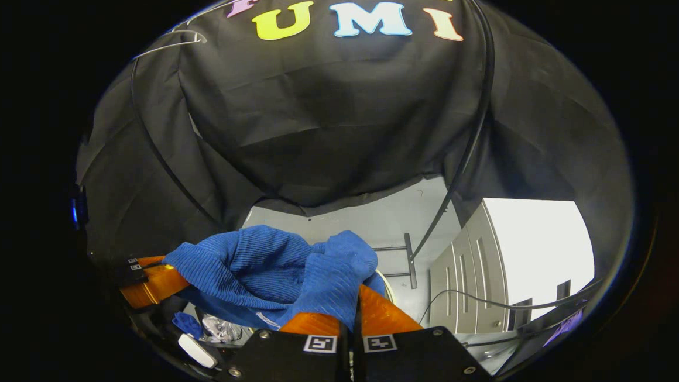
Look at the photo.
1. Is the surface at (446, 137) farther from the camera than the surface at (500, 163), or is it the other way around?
The surface at (446, 137).
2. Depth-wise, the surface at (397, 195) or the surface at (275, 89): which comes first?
The surface at (275, 89).
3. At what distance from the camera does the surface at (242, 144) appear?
About 78.1 centimeters.
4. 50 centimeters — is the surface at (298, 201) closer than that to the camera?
Nope.
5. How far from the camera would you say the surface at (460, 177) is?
About 37.3 centimeters.
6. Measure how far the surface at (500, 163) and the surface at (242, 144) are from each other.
About 125.8 centimeters.
